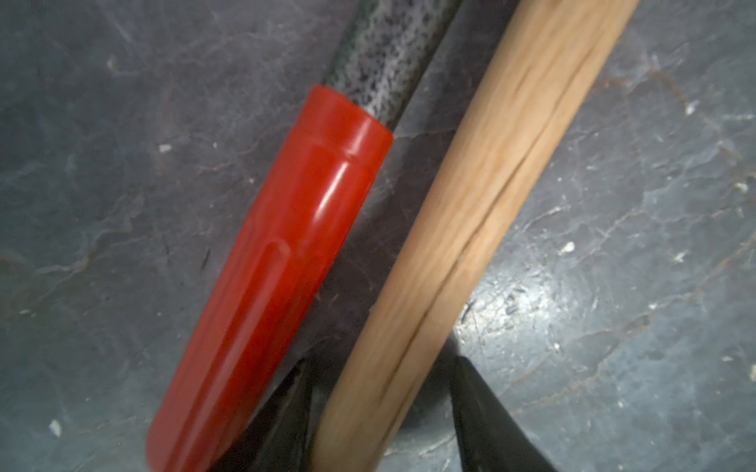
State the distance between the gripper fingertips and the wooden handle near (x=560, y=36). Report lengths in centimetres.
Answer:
10.7 cm
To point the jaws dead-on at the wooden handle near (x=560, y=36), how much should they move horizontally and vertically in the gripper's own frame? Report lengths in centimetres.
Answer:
right 4.1 cm, up 9.8 cm
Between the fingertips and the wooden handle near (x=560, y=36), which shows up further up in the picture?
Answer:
the wooden handle near (x=560, y=36)
